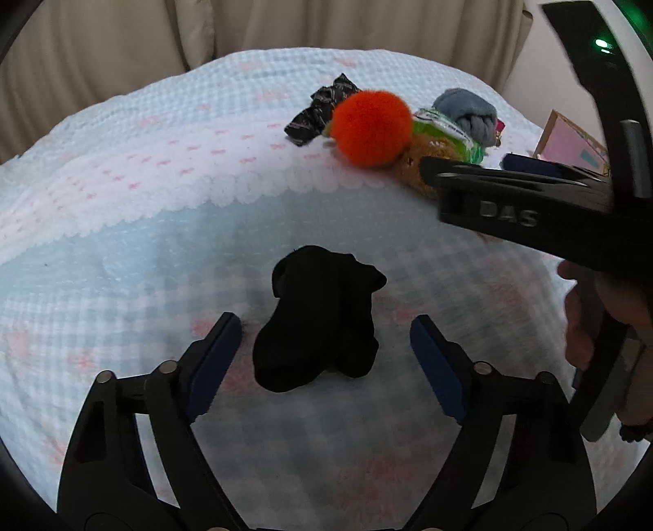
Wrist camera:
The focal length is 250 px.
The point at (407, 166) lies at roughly 0.21 m from the camera.
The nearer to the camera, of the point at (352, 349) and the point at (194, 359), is the point at (194, 359).
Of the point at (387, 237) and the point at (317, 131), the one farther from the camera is the point at (317, 131).
